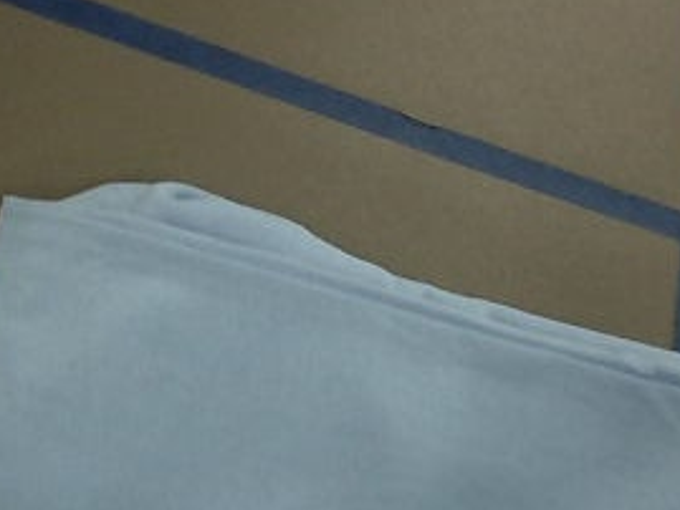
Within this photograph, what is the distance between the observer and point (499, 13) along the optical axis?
38.6cm

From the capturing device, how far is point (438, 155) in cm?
36.1

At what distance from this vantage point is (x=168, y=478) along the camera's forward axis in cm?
30.1

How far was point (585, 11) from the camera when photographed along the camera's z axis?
0.398 meters

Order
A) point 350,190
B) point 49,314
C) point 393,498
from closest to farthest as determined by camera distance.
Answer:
1. point 49,314
2. point 393,498
3. point 350,190

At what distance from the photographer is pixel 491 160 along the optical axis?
1.205 ft

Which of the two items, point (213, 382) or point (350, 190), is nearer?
point (213, 382)

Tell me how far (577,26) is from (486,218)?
0.080m

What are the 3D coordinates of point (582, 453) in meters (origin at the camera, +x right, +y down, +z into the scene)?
(0.069, 0.057, 0.346)

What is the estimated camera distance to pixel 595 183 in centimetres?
37.7

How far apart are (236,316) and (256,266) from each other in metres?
0.016

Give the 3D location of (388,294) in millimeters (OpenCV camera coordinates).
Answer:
(14, 11, 340)

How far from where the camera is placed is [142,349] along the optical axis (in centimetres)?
30.8

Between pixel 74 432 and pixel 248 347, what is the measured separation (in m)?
0.054

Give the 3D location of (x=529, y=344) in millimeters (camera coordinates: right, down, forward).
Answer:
(55, 26, 350)

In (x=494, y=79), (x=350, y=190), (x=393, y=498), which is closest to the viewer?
(x=393, y=498)

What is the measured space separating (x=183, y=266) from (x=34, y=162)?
49 millimetres

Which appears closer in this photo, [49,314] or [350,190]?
[49,314]

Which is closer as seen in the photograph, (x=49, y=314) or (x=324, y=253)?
(x=49, y=314)

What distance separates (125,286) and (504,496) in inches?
4.76

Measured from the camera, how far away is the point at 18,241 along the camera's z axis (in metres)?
0.302

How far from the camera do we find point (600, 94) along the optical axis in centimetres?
39.0

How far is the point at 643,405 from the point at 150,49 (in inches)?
7.03
